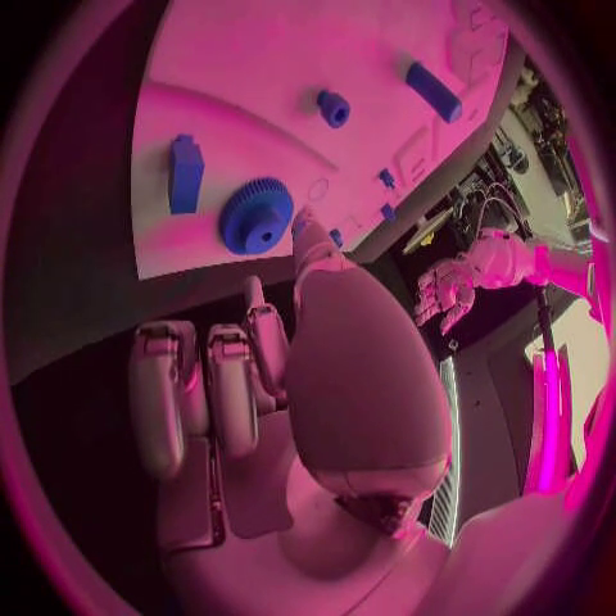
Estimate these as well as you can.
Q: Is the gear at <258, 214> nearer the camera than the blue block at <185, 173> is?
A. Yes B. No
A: B. No
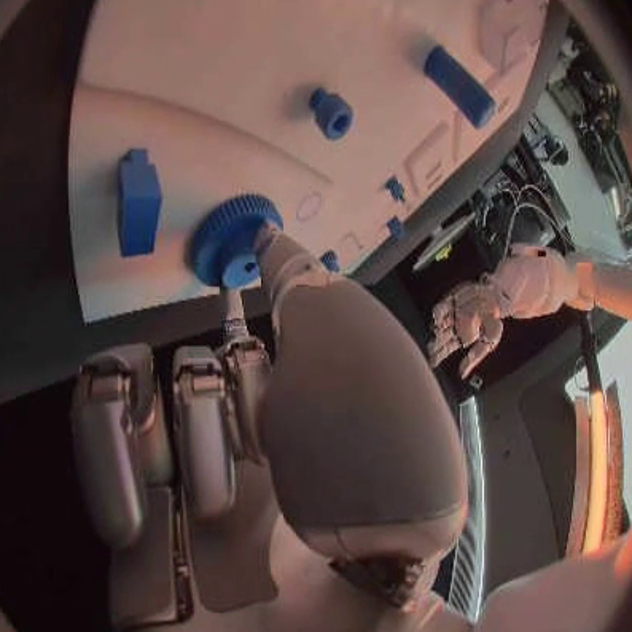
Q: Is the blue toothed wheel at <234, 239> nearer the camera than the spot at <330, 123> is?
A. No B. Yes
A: A. No
